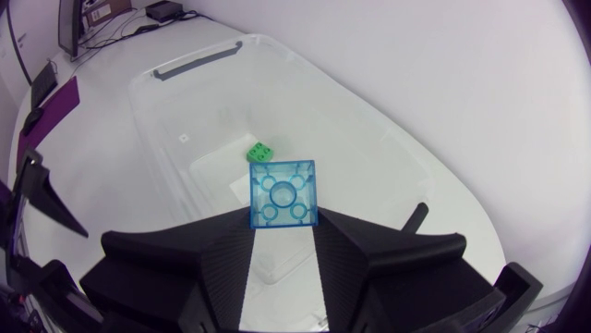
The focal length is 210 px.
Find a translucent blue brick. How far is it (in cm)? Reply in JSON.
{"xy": [283, 192], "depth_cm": 10.0}
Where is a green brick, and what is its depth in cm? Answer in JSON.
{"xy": [261, 152], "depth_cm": 32.8}
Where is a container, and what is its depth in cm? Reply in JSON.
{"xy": [199, 60], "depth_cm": 21.9}
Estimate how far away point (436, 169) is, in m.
0.399
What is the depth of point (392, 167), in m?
0.174
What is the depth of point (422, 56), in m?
0.329
